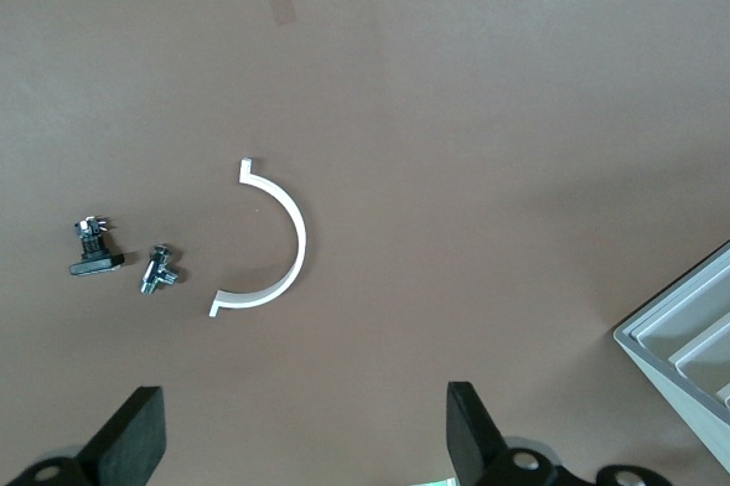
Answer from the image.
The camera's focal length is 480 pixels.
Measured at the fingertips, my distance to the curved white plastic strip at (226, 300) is 17.3 inches.
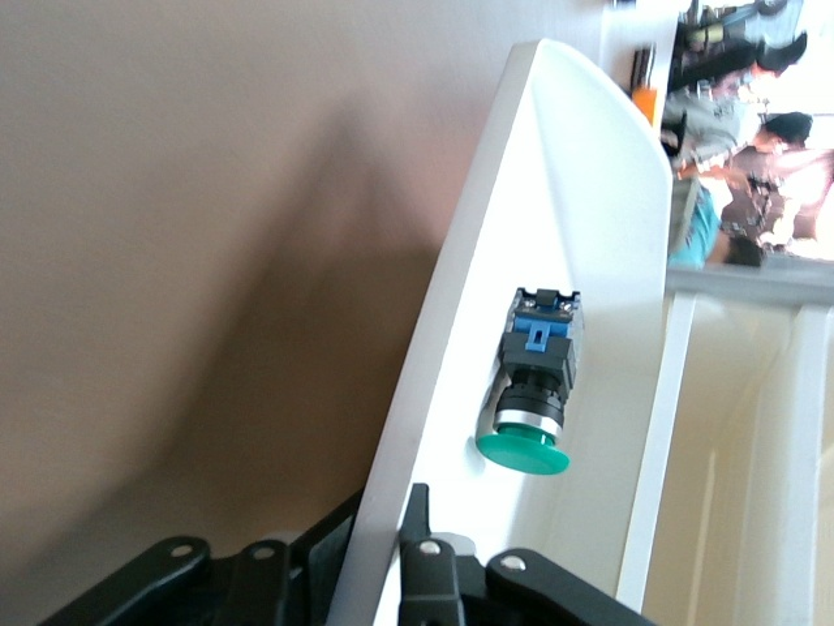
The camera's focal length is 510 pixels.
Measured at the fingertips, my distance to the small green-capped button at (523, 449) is 2.5 inches.
